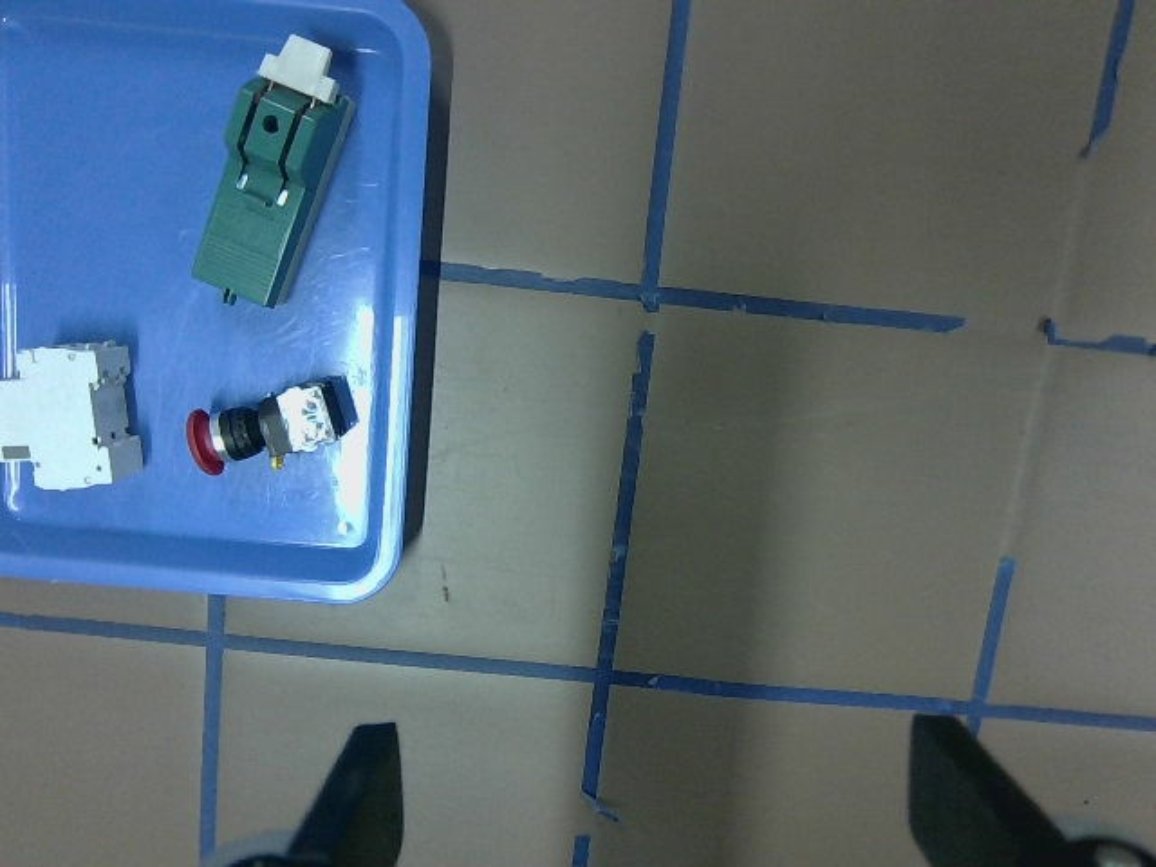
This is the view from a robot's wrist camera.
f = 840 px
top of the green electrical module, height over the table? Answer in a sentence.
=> It reaches 0.049 m.
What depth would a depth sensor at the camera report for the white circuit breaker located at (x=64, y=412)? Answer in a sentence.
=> Its depth is about 0.451 m.
